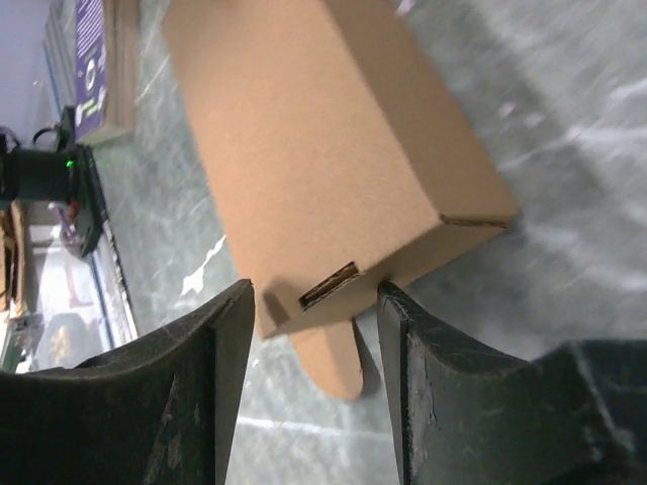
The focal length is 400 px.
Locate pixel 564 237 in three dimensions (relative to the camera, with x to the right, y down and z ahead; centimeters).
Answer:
(7.7, -0.1, 13.0)

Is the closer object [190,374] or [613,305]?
[190,374]

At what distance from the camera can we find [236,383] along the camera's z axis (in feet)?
0.42

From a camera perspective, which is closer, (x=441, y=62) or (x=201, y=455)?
(x=201, y=455)

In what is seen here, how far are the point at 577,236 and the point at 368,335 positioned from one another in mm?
98

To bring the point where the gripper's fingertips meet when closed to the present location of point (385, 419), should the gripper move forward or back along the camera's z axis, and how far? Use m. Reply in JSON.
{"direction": "forward", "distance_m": 0.032}

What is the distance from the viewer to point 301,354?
0.713 ft

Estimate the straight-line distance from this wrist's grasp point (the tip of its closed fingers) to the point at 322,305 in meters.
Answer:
0.01

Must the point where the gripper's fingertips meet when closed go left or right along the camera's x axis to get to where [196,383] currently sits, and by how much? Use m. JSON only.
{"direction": "left", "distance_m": 0.027}

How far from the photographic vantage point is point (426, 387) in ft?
0.28

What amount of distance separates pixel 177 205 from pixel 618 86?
29.1cm

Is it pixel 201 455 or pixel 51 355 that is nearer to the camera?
pixel 201 455

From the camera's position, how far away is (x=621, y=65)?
0.390 feet

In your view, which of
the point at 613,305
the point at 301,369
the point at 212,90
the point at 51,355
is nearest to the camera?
the point at 613,305

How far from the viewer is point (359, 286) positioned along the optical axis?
0.14m

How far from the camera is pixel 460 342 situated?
8.7 cm

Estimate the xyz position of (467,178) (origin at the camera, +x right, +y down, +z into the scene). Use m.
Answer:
(0.043, -0.019, 0.125)

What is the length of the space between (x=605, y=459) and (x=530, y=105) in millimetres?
129

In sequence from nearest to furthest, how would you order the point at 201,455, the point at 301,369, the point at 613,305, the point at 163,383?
the point at 163,383 → the point at 201,455 → the point at 613,305 → the point at 301,369

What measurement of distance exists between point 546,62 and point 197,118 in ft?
0.48

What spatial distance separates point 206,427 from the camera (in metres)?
0.10

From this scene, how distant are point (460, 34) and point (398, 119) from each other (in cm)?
6.4

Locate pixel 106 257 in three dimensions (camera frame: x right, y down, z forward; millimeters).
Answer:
(-251, 20, 440)

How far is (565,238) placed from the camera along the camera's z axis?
0.426ft

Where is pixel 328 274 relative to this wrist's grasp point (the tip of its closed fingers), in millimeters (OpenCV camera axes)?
(2, -6, -20)

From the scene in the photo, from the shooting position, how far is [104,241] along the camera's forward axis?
0.44 m

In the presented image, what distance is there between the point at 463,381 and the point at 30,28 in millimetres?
804
